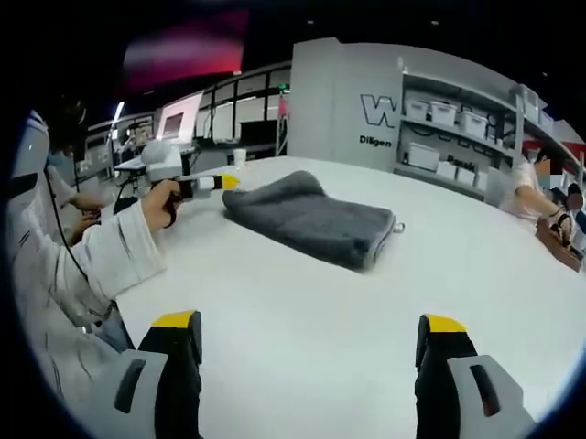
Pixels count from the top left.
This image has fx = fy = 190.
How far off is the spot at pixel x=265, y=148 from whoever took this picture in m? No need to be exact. About 2.8 meters
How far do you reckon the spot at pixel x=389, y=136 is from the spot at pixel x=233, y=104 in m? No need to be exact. About 3.7 meters
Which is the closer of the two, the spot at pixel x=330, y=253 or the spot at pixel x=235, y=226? The spot at pixel x=330, y=253
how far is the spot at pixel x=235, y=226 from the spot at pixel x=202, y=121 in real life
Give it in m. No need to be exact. About 5.8 meters
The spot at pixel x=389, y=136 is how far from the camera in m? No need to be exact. About 2.3 meters
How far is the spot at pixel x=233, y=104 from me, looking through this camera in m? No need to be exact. About 3.8 meters
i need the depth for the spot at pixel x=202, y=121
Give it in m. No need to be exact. About 4.4 meters
